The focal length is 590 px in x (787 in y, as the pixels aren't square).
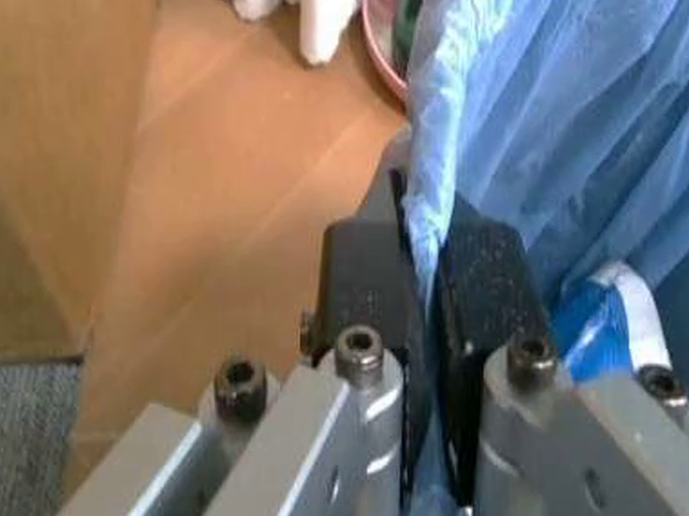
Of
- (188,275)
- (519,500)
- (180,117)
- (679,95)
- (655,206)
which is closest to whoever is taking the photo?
(519,500)

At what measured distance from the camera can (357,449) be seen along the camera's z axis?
0.086 m

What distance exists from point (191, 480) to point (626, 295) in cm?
23.3

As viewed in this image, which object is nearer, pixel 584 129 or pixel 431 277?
pixel 431 277

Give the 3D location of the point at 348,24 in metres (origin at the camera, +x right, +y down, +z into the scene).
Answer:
(0.004, -0.182, 0.603)

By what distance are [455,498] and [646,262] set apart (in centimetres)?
19.0

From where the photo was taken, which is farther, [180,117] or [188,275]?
[180,117]

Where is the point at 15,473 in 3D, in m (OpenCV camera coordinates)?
(-0.235, 0.115, 0.434)

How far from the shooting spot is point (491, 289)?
9.9cm

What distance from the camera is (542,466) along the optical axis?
0.081 m

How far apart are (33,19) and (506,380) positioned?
357mm

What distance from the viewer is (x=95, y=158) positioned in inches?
17.68

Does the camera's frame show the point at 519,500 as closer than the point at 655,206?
Yes

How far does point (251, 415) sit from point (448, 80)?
60 mm

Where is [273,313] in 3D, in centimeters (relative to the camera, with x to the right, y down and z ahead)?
(-5.6, 3.3, 47.6)

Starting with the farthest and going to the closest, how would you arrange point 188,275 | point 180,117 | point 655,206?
point 180,117, point 188,275, point 655,206

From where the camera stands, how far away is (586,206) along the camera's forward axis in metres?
0.236

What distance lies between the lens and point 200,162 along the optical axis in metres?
0.526

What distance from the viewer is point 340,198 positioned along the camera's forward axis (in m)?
0.522

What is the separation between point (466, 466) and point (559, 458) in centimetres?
2.5

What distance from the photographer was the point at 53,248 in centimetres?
39.7

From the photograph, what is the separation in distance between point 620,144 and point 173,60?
0.459 m

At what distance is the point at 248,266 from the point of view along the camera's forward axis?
1.606 ft
